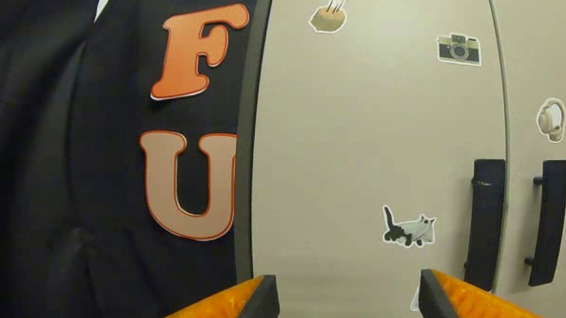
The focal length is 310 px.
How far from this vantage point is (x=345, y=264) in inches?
11.48

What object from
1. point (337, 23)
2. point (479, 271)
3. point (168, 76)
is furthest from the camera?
point (168, 76)

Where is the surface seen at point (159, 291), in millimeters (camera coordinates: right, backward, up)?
(-487, -976, -557)

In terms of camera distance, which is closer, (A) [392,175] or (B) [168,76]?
(A) [392,175]

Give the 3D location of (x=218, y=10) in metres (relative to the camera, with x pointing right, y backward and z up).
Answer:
(-0.249, -0.924, 0.565)

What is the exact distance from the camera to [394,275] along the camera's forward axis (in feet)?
0.916

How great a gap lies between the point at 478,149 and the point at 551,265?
169 millimetres

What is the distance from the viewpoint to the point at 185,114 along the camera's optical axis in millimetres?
919

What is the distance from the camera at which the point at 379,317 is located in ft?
0.919

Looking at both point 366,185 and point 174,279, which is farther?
point 174,279

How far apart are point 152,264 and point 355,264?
0.926 meters

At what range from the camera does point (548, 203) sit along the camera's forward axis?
208mm

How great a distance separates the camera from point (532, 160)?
0.817 feet

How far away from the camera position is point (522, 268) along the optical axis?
0.244m

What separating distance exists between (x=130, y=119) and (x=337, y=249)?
930 millimetres

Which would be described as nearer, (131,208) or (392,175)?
(392,175)

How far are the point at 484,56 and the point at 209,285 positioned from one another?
101.6 cm

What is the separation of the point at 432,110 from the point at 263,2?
252mm

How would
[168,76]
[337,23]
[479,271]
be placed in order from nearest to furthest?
[479,271] → [337,23] → [168,76]

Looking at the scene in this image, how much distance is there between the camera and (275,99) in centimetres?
32.1

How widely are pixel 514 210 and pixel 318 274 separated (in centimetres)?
22.5

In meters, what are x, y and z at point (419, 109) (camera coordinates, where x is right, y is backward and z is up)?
(0.139, -0.284, 0.057)

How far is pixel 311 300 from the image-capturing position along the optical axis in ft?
0.975
